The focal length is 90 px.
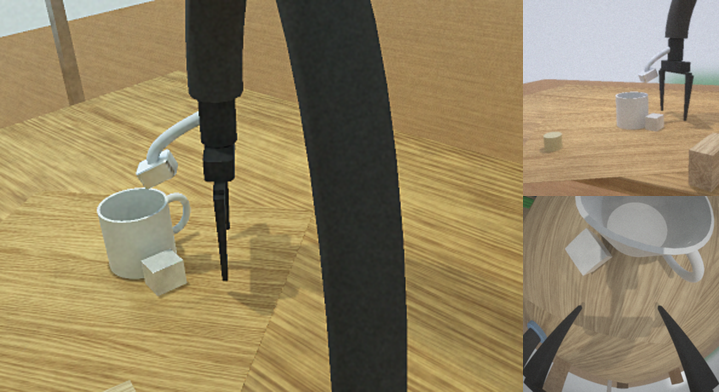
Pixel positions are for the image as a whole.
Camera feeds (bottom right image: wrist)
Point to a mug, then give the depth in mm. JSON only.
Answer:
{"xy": [653, 226], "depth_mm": 87}

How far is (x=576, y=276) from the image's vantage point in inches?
4.80

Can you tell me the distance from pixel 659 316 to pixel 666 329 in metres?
0.041

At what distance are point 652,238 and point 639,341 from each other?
0.626 feet

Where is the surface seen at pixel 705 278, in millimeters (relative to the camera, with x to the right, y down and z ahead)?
(152, -29, 109)

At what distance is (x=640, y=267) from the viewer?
4.45 inches

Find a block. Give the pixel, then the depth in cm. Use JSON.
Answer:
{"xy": [587, 252], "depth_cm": 7.7}

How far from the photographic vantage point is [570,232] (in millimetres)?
96

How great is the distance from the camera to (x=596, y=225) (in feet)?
0.098

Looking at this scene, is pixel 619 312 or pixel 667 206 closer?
pixel 667 206

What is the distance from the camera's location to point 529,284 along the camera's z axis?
0.132m

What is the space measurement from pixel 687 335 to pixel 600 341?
0.215 meters

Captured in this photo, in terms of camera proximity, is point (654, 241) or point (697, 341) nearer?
point (654, 241)

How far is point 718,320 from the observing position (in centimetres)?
14.8

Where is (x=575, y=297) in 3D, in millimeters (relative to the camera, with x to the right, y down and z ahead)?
(-76, 6, 136)

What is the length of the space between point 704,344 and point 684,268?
0.344 m

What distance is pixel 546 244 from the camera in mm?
101

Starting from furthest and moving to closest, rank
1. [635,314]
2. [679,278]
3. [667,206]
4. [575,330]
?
1. [575,330]
2. [635,314]
3. [679,278]
4. [667,206]

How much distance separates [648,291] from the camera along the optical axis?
12.5cm
